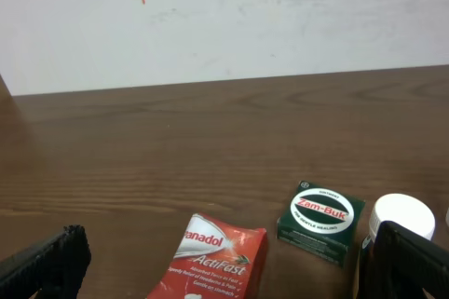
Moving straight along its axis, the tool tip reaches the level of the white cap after 61mm.
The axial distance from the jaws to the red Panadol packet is 90mm.
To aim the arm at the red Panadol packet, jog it 4mm to the left and 120mm down.
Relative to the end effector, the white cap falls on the right.
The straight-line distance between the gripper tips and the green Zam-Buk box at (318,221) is 198mm.
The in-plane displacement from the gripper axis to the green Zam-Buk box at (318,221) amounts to 85mm to the right and 117mm down.
